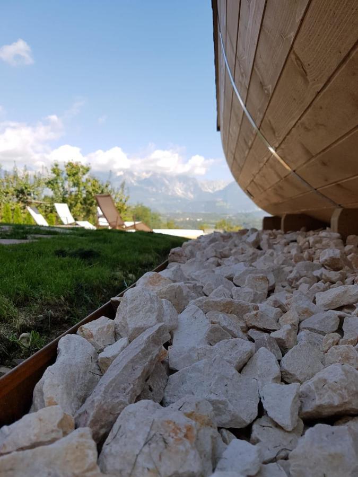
Tell me how far into the scene the metal cable at (257,129) sits, measured from the camera. Measure in meters. Answer in JSON.
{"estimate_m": 2.88}

